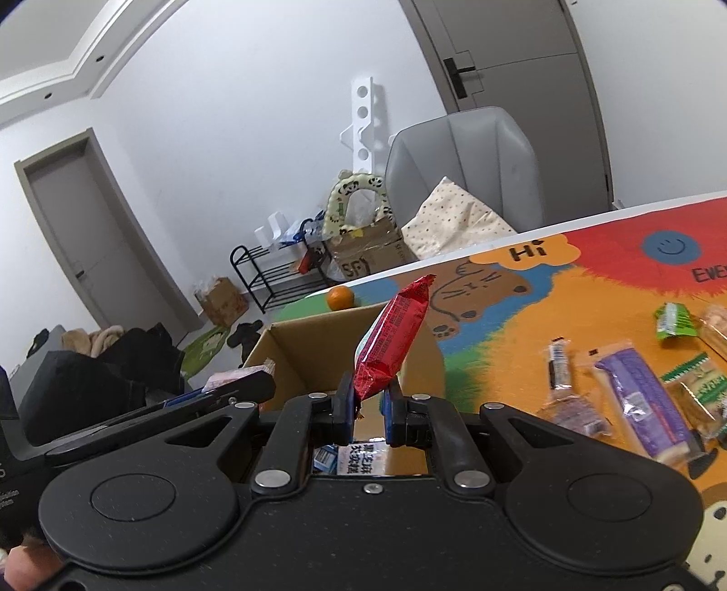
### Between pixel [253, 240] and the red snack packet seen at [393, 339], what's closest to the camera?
the red snack packet seen at [393, 339]

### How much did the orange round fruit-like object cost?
Can't tell from the photo.

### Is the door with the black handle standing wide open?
No, it's closed.

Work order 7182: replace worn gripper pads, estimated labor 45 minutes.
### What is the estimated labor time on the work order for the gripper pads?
The estimated labor time is 45 minutes.

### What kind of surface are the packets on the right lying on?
A colorful table with cartoon designs.

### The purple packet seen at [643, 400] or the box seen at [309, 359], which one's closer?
the purple packet

